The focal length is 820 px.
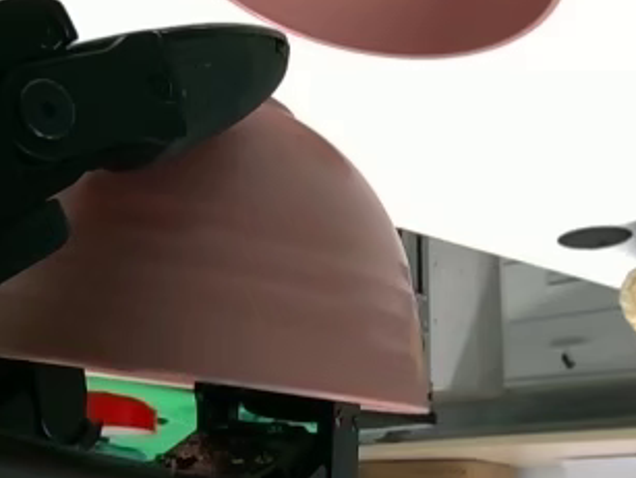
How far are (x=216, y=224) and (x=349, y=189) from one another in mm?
29

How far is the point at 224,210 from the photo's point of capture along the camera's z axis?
13.0 centimetres

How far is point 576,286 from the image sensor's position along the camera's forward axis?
181.4 centimetres

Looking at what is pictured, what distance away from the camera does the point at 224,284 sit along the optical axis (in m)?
0.128

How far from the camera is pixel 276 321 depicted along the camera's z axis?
5.11 inches

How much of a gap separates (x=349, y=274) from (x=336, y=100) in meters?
0.354

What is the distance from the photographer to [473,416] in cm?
191.7

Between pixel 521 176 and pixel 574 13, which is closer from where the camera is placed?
pixel 574 13

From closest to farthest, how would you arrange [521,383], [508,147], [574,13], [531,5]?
[531,5]
[574,13]
[508,147]
[521,383]

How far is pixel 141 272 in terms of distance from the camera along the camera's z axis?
124 mm

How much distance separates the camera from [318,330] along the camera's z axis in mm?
133

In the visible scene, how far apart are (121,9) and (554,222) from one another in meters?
0.385

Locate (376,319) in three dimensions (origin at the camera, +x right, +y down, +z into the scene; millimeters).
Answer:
(10, 14, 140)

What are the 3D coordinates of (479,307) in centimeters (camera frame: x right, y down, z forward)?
(37.3, 16.2, 193.9)

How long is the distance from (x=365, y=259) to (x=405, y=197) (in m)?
0.473

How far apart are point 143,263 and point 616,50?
0.364m

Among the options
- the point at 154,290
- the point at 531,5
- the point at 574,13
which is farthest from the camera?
the point at 574,13

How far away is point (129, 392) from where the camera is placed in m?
0.837

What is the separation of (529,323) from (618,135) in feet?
4.587

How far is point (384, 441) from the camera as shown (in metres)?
2.012

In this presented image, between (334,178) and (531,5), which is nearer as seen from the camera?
(334,178)

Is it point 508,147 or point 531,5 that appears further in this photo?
point 508,147

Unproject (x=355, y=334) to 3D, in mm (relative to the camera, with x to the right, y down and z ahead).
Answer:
(6, 16, 136)
